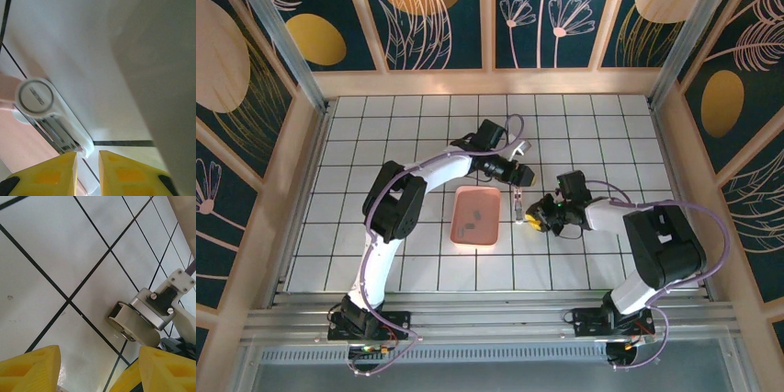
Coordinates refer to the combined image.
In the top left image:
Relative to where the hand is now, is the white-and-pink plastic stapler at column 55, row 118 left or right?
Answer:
left
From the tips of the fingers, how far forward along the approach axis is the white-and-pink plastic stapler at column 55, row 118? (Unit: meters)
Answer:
about 0.021 m
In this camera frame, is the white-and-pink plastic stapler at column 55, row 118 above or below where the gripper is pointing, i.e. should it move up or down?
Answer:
up
